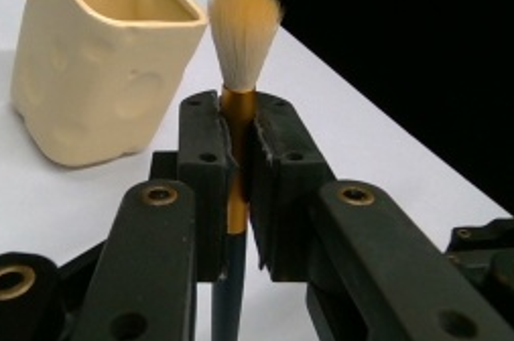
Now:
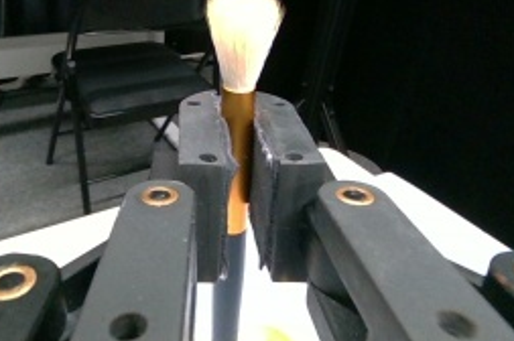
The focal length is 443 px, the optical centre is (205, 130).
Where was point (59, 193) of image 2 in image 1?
out of view
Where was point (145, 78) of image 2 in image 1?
out of view
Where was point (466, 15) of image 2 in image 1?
out of view
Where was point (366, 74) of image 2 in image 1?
out of view
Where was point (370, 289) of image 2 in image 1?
on the gripper
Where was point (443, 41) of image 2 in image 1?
out of view
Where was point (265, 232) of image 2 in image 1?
on the gripper
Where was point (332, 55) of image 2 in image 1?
out of view
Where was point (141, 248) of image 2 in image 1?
on the gripper
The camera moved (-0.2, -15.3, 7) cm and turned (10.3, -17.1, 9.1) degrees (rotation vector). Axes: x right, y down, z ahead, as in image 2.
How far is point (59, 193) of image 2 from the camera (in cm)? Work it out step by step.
Match in image 1: out of view, so can't triangulate
Depth ≈ 139.3 cm
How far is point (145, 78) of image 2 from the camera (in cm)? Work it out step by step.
Match in image 1: out of view, so can't triangulate
Depth ≈ 123.2 cm
